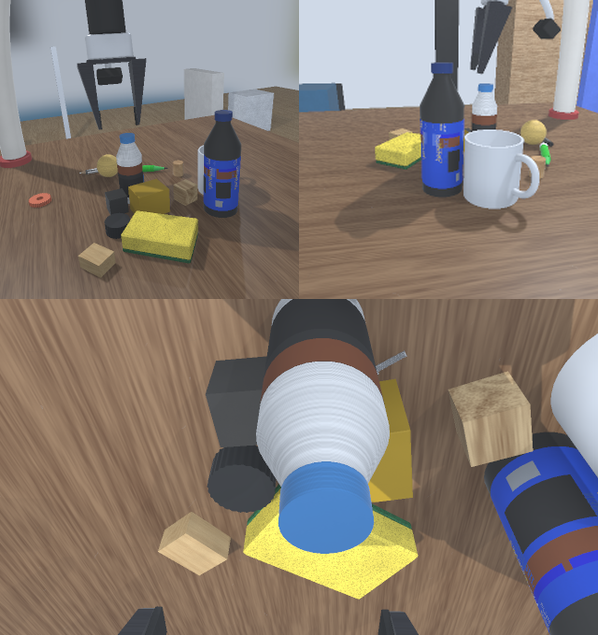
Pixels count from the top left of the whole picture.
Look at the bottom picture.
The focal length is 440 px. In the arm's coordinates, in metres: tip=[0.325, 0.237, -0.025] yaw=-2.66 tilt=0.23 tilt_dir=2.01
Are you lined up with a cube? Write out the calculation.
Cube: pixel (236, 400)
Going straight down, the gripper lands at: (281, 478)
Error right in the picture ≈ -0.027 m
Error up in the picture ≈ -0.007 m (measured parallel to the ground, though from here the point appears above the landing spot)
Picture right, in the arm's axes = (cos(yaw), sin(yaw)) = (cos(-2.66), sin(-2.66)) = (-0.886, -0.463)
Picture up, in the arm's axes = (-sin(yaw), cos(yaw)) = (0.463, -0.886)
Move = error right · picture right + error up · picture up = -0.027 · (-0.886, -0.463) + (-0.007) · (0.463, -0.886) = (0.021, 0.019) m
Target = tip + move = (0.325, 0.237) + (0.021, 0.019) = (0.346, 0.256) m
Distance to move = √(0.021² + 0.019²) = 0.028 m
Lined up (within 0.02 m)? 0.028 ≥ 0.02, so no
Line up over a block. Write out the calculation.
Block: pixel (194, 543)
Going straight down, the gripper lands at: (281, 478)
Error right in the picture ≈ -0.073 m
Error up in the picture ≈ -0.147 m
Picture right, in the arm's axes = (cos(yaw), sin(yaw)) = (cos(-2.66), sin(-2.66)) = (-0.886, -0.463)
Picture up, in the arm's axes = (-sin(yaw), cos(yaw)) = (0.463, -0.886)
Move = error right · picture right + error up · picture up = -0.073 · (-0.886, -0.463) + (-0.147) · (0.463, -0.886) = (-0.003, 0.164) m
Target = tip + move = (0.325, 0.237) + (-0.003, 0.164) = (0.322, 0.401) m
Distance to move = √((-0.003)² + 0.164²) = 0.164 m
Lined up before moving (within 0.02 m)? 0.164 ≥ 0.02, so no
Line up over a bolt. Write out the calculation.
Bolt: pixel (391, 360)
Going straight down, the gripper lands at: (281, 478)
Error right in the picture ≈ 0.058 m
Error up in the picture ≈ 0.000 m
Picture right, in the arm's axes = (cos(yaw), sin(yaw)) = (cos(-2.66), sin(-2.66)) = (-0.886, -0.463)
Picture up, in the arm's axes = (-sin(yaw), cos(yaw)) = (0.463, -0.886)
Move = error right · picture right + error up · picture up = 0.058 · (-0.886, -0.463) + 0.000 · (0.463, -0.886) = (-0.051, -0.027) m
Target = tip + move = (0.325, 0.237) + (-0.051, -0.027) = (0.274, 0.210) m
Distance to move = √((-0.051)² + (-0.027)²) = 0.058 m
Lined up before moving (within 0.02 m)? 0.058 ≥ 0.02, so no
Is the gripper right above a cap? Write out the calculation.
Cap: pixel (241, 479)
Going straight down, the gripper lands at: (281, 478)
Error right in the picture ≈ -0.032 m
Error up in the picture ≈ -0.078 m
Picture right, in the arm's axes = (cos(yaw), sin(yaw)) = (cos(-2.66), sin(-2.66)) = (-0.886, -0.463)
Picture up, in the arm's axes = (-sin(yaw), cos(yaw)) = (0.463, -0.886)
Move = error right · picture right + error up · picture up = -0.032 · (-0.886, -0.463) + (-0.078) · (0.463, -0.886) = (-0.008, 0.084) m
Target = tip + move = (0.325, 0.237) + (-0.008, 0.084) = (0.317, 0.321) m
Distance to move = √((-0.008)² + 0.084²) = 0.084 m
Lined up (within 0.02 m)? 0.084 ≥ 0.02, so no
